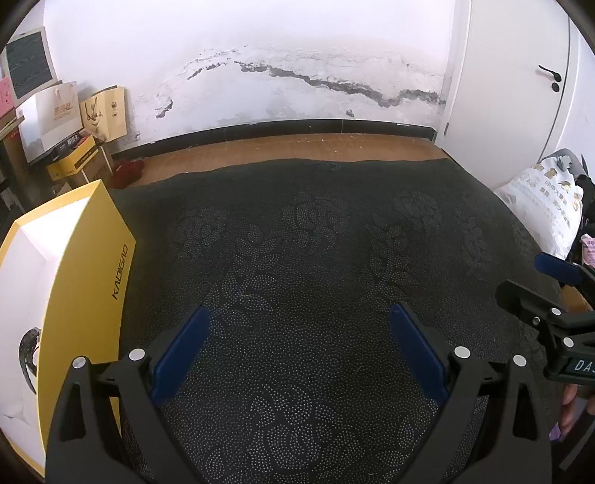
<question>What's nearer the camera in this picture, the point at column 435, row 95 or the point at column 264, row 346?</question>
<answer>the point at column 264, row 346</answer>
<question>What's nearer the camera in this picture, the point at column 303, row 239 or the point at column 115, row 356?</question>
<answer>the point at column 115, row 356</answer>
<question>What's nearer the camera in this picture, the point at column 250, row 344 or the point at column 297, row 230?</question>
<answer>the point at column 250, row 344</answer>
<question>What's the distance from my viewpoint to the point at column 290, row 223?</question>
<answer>29.6cm</answer>
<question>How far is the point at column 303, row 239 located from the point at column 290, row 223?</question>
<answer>3.1cm</answer>
